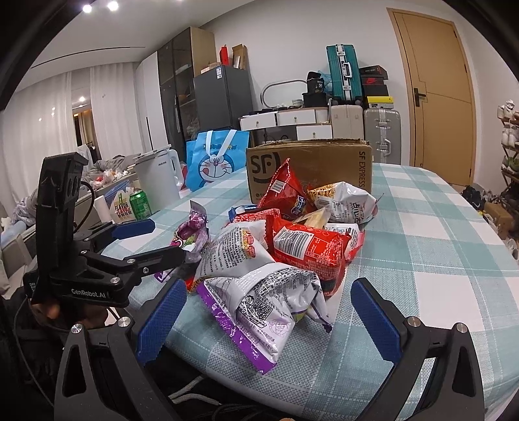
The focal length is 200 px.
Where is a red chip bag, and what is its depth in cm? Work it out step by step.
Pixel: (285, 195)
Endpoints: (258, 207), (300, 184)
Apparent size = √((300 − 258)² + (207 − 184)²) = 48 px
Actual size ≈ 7.0 cm
Distance from the camera = focal length × actual size ÷ apparent size = 200 × 7.0 ÷ 48 = 29.2 cm
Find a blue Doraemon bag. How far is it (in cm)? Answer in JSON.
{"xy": [219, 152], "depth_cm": 80.0}
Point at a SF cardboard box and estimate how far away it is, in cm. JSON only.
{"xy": [319, 163], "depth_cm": 30.0}
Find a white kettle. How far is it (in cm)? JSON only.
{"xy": [157, 168], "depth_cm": 67.4}
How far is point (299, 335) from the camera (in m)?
0.144
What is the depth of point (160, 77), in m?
2.436
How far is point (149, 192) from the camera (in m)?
0.689
